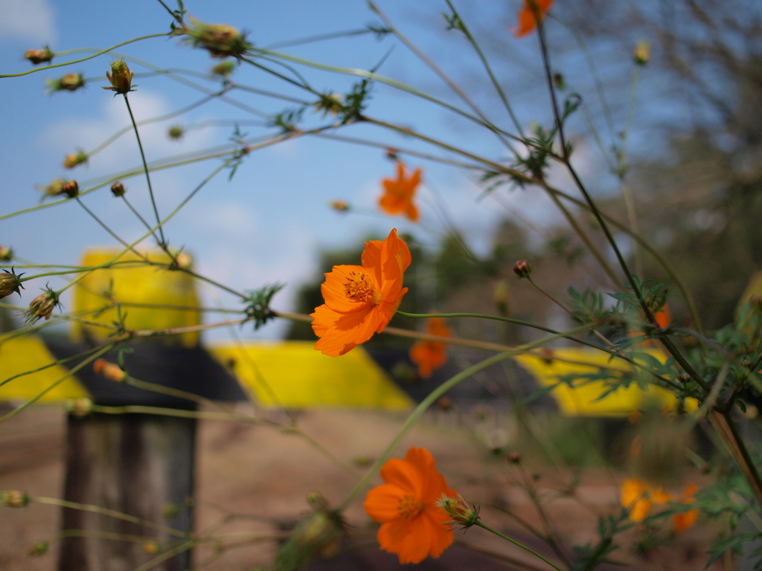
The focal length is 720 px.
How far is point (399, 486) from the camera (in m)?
0.29
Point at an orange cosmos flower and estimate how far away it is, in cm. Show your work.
Position in the image: (361, 297)
Opposite edges: (321, 352), (402, 241)
Size in the image = sqrt((402 - 321)^2 + (352 - 241)^2) = 137 px
Actual size: about 5.3 cm
Distance from the camera = focal length * actual size / size in the image = 720 * 5.3 / 137 = 27.9 cm
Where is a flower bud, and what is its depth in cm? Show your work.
Position in the image: (217, 39)
Opposite edges: (178, 29), (250, 49)
Size in the image = sqrt((250 - 178)^2 + (49 - 29)^2) = 75 px
Actual size: about 2.6 cm
Distance from the camera = focal length * actual size / size in the image = 720 * 2.6 / 75 = 25.0 cm
